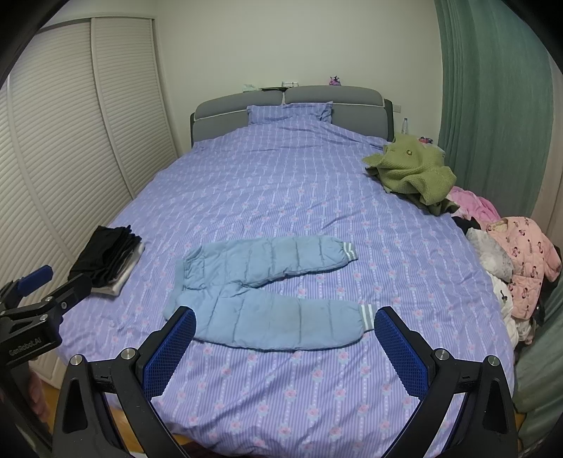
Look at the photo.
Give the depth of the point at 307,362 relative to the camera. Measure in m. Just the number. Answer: 0.408
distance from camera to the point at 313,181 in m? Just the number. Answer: 0.933
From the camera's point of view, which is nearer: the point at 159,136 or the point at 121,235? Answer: point at 121,235
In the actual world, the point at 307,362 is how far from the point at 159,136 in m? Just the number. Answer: 2.520
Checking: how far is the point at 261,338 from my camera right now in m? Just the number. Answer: 0.441
